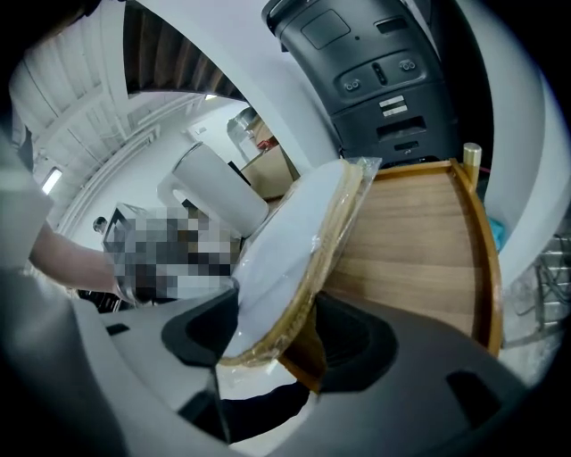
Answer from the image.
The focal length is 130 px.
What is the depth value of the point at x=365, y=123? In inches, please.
Around 16.4 inches
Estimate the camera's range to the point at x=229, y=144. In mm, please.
Around 2891 millimeters
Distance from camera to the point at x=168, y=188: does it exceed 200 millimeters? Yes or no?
Yes
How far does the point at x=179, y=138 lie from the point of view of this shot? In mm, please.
Around 2250 millimeters
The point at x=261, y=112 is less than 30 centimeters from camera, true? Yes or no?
No
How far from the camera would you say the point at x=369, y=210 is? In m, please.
Around 0.168 meters
